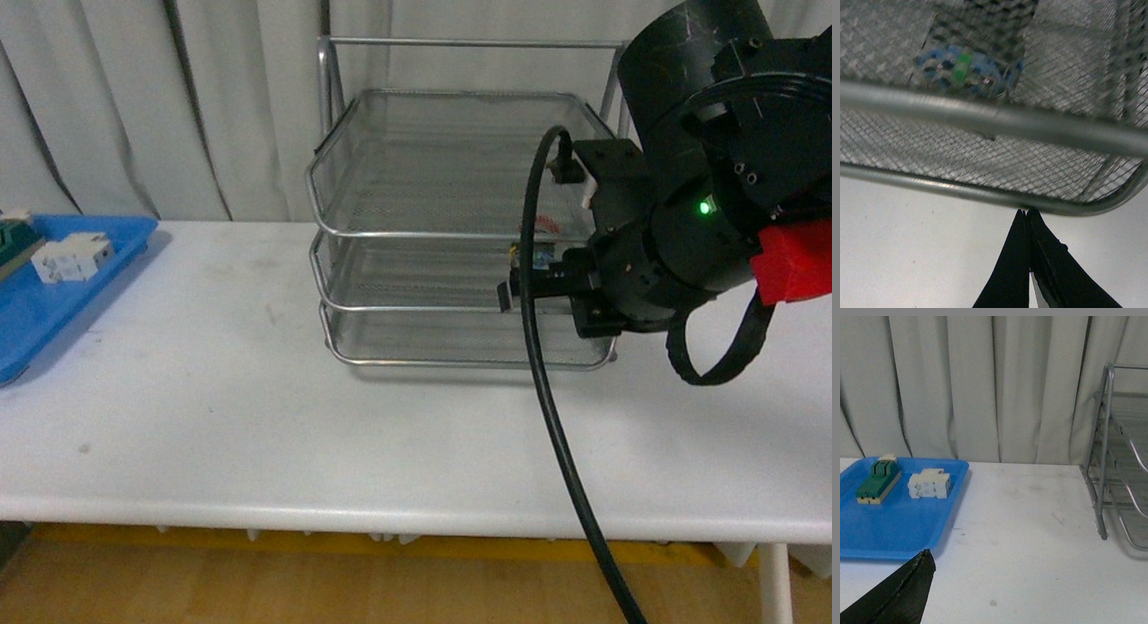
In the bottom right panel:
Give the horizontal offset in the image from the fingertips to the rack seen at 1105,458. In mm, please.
137 millimetres right
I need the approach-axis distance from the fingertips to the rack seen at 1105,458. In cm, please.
~40.4 centimetres
